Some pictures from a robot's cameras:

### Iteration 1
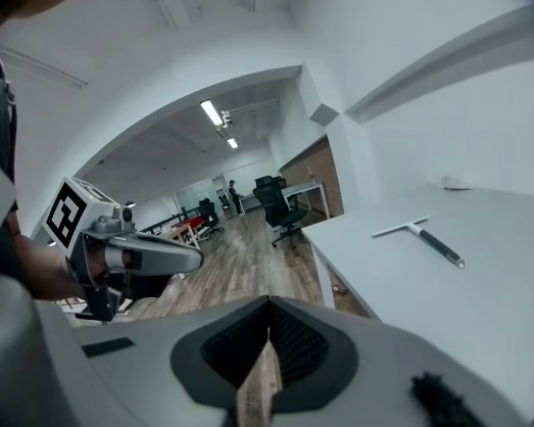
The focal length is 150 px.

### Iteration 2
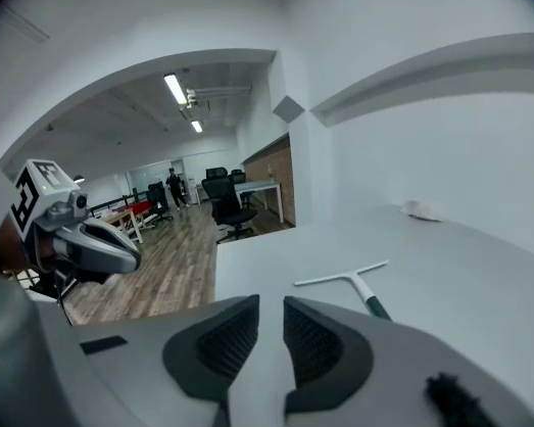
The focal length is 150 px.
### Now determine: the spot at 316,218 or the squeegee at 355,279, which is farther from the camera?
The spot at 316,218.

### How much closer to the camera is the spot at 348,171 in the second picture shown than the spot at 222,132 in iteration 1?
3.0 m.

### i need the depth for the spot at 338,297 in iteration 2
Around 0.3 m.

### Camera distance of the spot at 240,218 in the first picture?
Around 5.8 m.

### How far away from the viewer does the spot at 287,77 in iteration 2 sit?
Around 1.1 m.

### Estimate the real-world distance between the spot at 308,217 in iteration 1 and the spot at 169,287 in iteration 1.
Around 3.0 m.

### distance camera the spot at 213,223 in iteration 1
Around 4.6 m.

